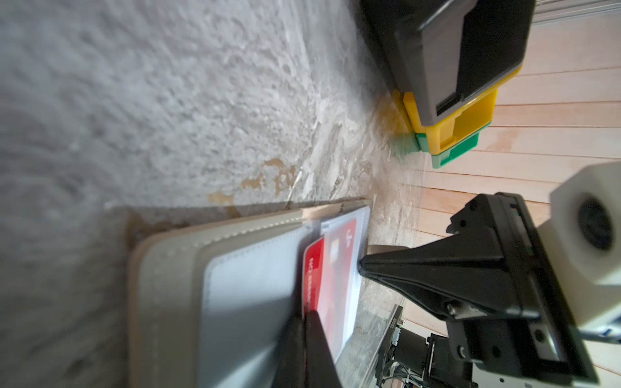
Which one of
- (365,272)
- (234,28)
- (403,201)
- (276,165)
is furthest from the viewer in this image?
(403,201)

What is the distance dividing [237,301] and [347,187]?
0.092 meters

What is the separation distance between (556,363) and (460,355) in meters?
0.051

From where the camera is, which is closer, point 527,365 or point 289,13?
point 289,13

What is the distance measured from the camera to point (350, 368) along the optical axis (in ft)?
0.735

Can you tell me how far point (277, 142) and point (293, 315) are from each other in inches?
2.55

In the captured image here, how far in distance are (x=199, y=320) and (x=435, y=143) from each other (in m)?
0.261

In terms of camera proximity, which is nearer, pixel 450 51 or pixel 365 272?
pixel 450 51

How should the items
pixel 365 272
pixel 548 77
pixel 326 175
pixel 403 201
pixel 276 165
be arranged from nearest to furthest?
pixel 276 165 < pixel 326 175 < pixel 365 272 < pixel 403 201 < pixel 548 77

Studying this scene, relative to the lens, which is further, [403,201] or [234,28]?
[403,201]

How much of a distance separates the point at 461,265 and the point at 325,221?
94mm

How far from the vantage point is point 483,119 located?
0.837ft

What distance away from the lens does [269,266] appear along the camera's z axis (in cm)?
7.4

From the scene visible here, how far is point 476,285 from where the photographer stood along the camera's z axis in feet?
0.398

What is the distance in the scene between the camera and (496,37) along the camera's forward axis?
0.156m

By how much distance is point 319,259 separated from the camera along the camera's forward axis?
3.91 inches

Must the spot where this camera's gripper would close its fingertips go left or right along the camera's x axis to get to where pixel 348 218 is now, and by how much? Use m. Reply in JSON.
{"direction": "right", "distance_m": 0.027}

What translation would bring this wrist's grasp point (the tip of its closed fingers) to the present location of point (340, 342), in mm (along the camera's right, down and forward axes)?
(26, 40, 54)

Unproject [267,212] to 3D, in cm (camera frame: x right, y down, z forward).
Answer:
(-1.3, 0.4, 7.7)

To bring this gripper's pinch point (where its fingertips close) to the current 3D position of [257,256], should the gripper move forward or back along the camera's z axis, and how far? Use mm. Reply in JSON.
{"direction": "back", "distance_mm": 26}

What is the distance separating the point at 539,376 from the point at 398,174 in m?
0.187

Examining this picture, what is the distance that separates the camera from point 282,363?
2.60 inches

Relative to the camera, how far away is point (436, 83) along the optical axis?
13.5cm

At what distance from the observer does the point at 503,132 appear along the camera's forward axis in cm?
61.7

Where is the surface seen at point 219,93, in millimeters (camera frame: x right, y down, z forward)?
(-21, -25, 55)

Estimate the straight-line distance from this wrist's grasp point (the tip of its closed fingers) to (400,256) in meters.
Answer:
0.083

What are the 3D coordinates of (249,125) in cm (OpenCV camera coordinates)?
(-1.6, -2.1, 6.4)
